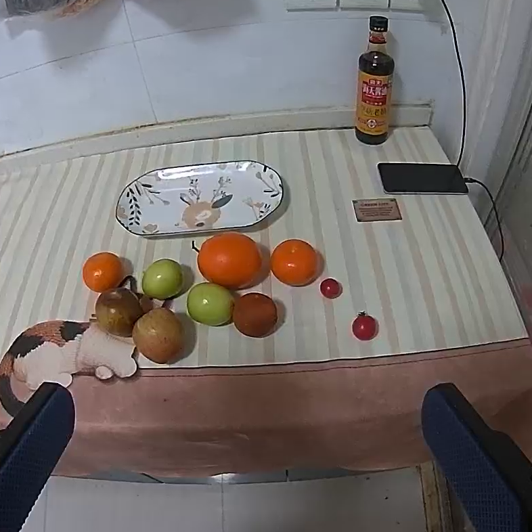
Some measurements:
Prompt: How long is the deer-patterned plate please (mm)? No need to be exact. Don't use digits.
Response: Two hundred seventy-six millimetres

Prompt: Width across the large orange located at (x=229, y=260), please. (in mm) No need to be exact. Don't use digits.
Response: Eighty-three millimetres

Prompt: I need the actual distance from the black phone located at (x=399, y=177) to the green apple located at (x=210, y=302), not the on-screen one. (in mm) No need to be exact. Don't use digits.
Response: Three hundred ninety-one millimetres

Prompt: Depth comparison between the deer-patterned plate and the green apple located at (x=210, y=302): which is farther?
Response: The deer-patterned plate

